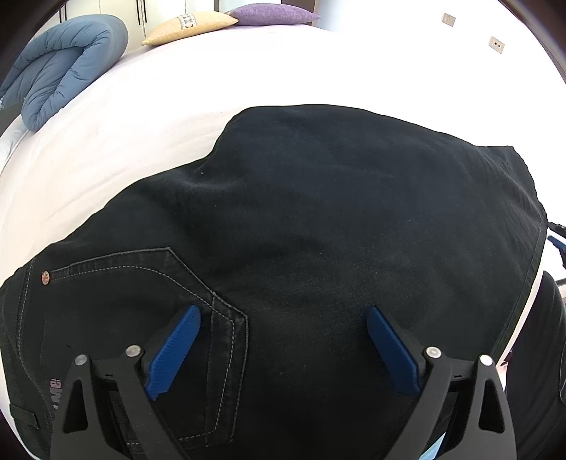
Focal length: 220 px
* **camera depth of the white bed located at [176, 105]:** 7.4 inches
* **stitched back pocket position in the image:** [141, 283]
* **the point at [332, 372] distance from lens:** 3.3 inches
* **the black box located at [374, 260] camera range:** Not in this picture
